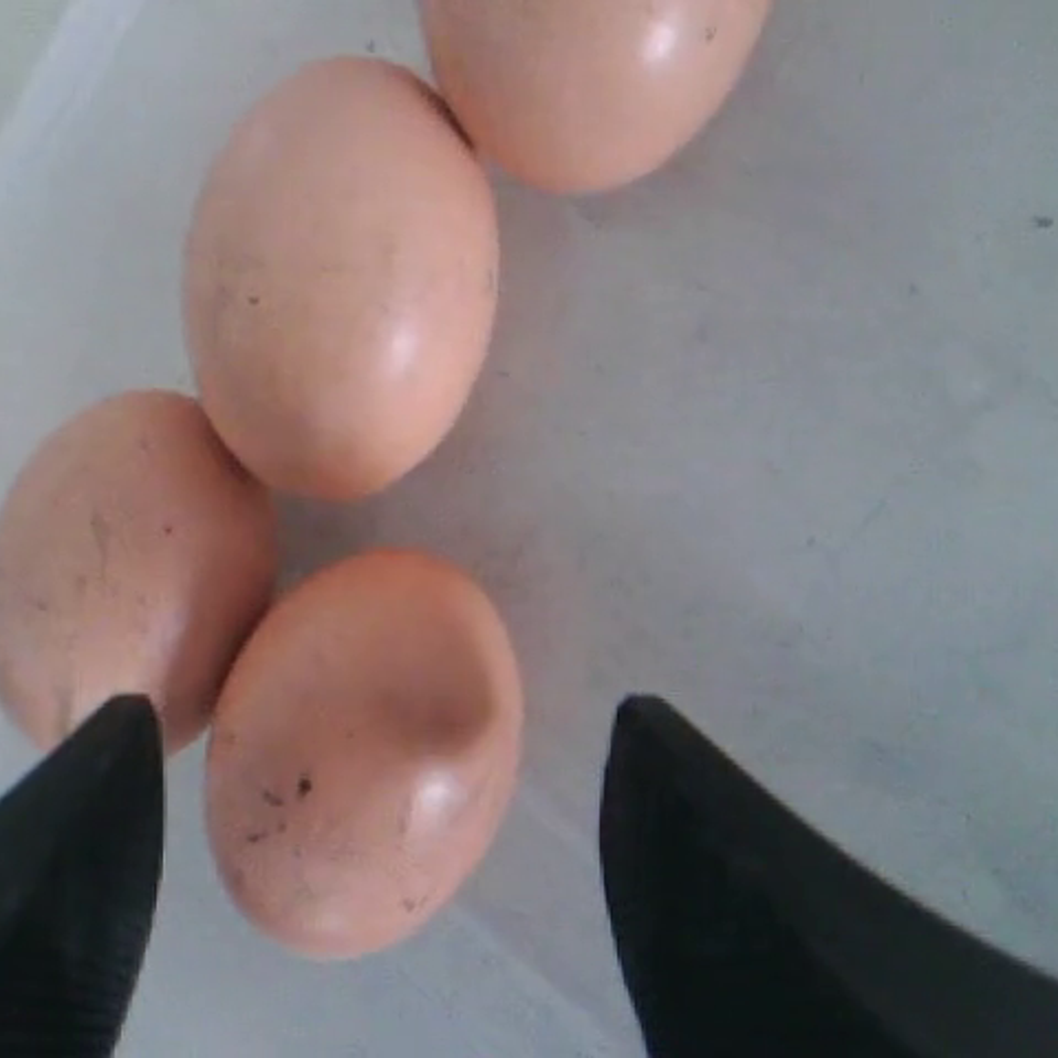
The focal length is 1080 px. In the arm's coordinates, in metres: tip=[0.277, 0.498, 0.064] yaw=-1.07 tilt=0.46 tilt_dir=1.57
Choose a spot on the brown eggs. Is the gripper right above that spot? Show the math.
Brown eggs: pixel (362, 748)
Where the gripper would land: (424, 735)
Gap right in the image ≈ -0.007 m
Gap up in the image ≈ -0.002 m
Image right, in the arm's axes = (cos(yaw), sin(yaw)) = (cos(-1.07), sin(-1.07)) = (0.480, -0.877)
Image up, in the arm's axes = (-sin(yaw), cos(yaw)) = (0.877, 0.480)
Move = gap right × image right + gap up × image up = -0.007 × (0.480, -0.877) + (-0.002) × (0.877, 0.480) = (-0.005, 0.005) m
New position = tip + move = (0.277, 0.498) + (-0.005, 0.005) = (0.272, 0.503) m
Distance to move = √((-0.005)² + 0.005²) = 0.007 m
Lined up (within 0.02 m)? 0.007 < 0.02, so yes
